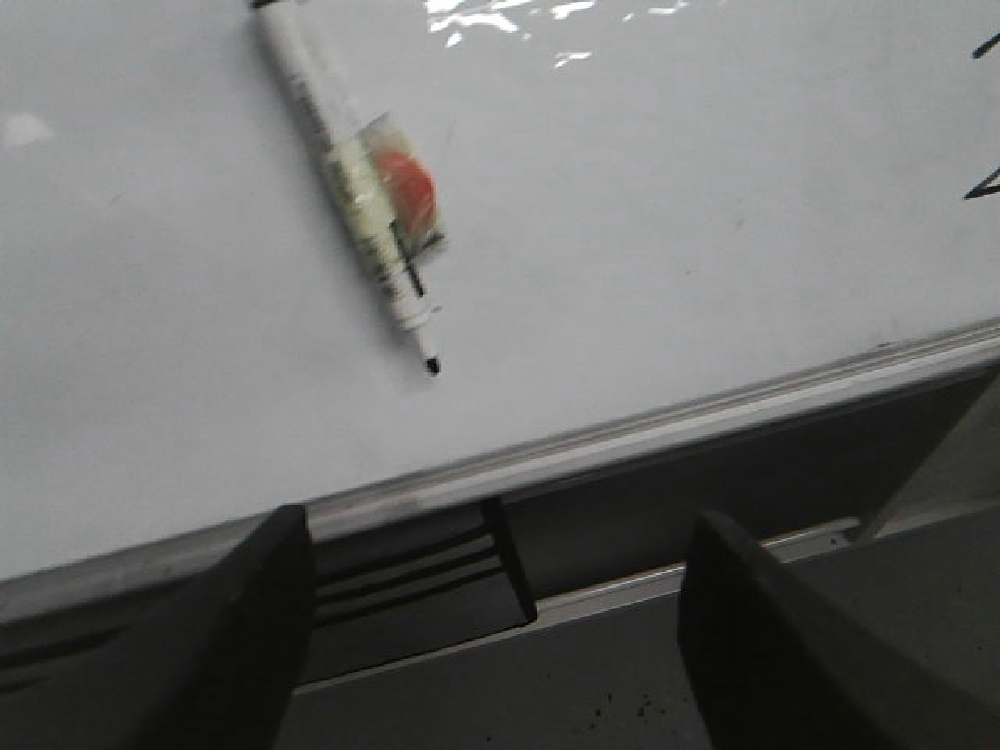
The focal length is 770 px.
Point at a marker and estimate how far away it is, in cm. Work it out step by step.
Position in the image: (352, 178)
Edges: (331, 194), (378, 173)
Size in pixels = √((378 − 331)² + (194 − 173)²) = 51 px
True size ≈ 1.6 cm
Distance from the camera = focal length × true size ÷ size in pixels = 770 × 1.6 ÷ 51 = 24.2 cm
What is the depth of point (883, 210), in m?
0.292
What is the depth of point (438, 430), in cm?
30.3
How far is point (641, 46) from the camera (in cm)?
25.3
